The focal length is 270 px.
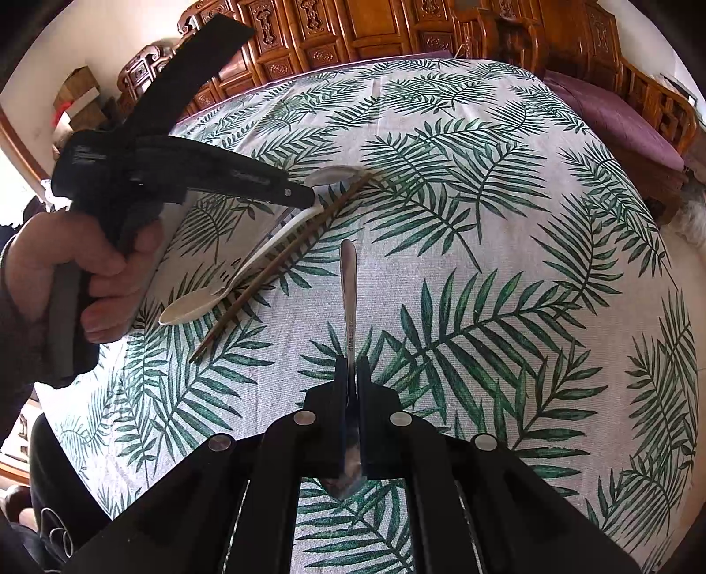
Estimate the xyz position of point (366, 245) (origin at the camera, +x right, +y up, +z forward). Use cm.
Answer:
(1.0, 3.6, 18.3)

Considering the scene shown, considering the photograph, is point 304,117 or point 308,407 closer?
point 308,407

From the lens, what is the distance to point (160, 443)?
146 mm

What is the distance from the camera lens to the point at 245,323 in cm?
17.6

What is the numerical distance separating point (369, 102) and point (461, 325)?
0.324m

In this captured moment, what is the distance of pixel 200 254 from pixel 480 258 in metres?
0.235

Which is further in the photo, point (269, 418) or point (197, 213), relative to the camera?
point (197, 213)

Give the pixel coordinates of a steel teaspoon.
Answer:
(349,282)

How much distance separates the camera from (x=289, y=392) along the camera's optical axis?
0.147 metres

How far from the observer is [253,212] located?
23.3cm

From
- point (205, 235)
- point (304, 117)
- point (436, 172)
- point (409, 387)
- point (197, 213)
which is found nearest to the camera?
point (409, 387)

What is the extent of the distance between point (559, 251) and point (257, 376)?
21.7 centimetres

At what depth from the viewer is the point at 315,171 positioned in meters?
0.240

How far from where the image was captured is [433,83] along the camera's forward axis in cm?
30.7

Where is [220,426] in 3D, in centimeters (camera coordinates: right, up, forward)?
(-8.3, -8.1, 14.5)

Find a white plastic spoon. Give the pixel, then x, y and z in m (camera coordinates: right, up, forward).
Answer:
(193, 304), at (-0.118, -0.005, 0.179)

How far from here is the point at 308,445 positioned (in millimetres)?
72

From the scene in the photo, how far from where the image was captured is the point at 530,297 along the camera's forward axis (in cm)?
13.8

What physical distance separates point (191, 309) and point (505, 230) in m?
0.232
